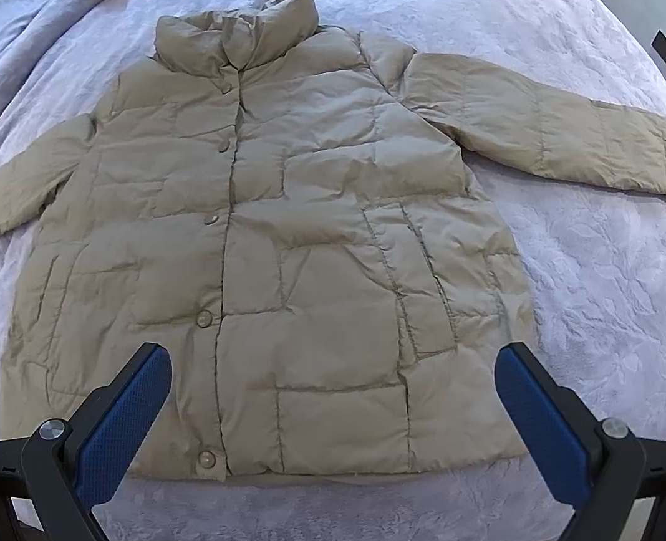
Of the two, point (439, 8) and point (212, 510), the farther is point (439, 8).
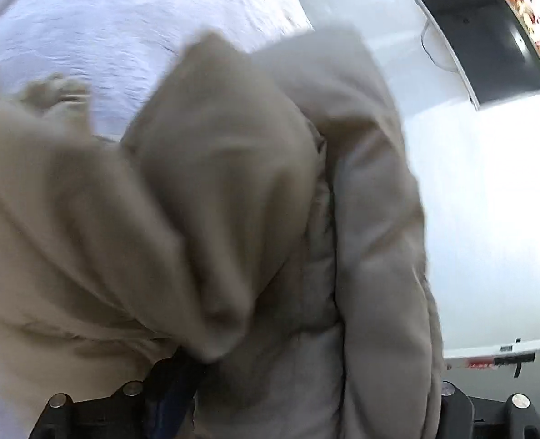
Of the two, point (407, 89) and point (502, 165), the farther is point (407, 89).
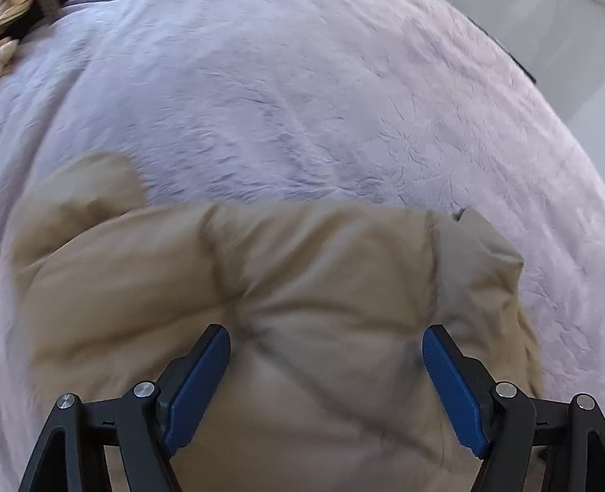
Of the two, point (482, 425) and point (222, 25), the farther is point (222, 25).
